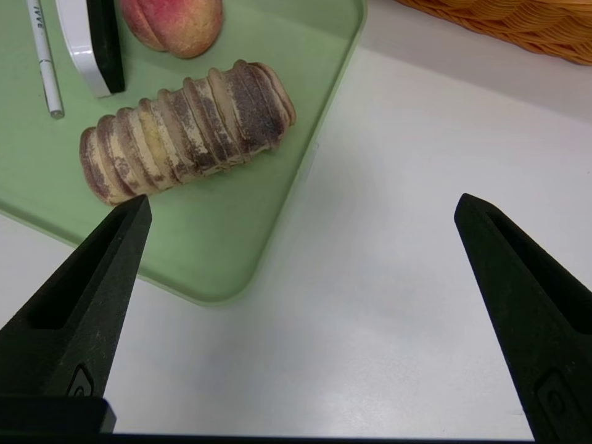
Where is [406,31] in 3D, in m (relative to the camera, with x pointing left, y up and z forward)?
(-0.084, 0.146, 0.313)

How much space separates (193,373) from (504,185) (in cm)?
25.7

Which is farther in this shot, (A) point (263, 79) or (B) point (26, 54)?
(B) point (26, 54)

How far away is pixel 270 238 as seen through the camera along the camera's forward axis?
0.946ft

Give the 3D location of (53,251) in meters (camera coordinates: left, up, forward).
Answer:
(0.185, -0.023, 0.291)

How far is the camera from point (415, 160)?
0.975 feet

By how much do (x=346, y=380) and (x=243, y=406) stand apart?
73mm

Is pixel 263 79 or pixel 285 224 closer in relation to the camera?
pixel 263 79

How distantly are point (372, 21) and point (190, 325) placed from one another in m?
0.27

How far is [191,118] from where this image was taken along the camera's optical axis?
258 millimetres

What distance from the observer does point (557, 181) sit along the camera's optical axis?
293 mm

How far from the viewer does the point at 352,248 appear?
28.8 cm

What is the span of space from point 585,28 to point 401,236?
166 mm

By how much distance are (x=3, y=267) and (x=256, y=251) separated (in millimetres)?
196

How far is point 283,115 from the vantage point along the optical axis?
0.27 meters

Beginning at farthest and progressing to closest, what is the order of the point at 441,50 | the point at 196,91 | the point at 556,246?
1. the point at 441,50
2. the point at 556,246
3. the point at 196,91

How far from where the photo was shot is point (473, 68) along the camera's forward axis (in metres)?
0.31

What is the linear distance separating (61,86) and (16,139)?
0.06 meters

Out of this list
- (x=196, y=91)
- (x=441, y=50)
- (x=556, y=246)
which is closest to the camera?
(x=196, y=91)

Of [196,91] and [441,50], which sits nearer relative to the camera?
[196,91]

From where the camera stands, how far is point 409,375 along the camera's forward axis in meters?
0.27

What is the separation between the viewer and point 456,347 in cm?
27.7

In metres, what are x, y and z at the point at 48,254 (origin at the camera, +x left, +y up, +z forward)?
(0.189, -0.025, 0.290)
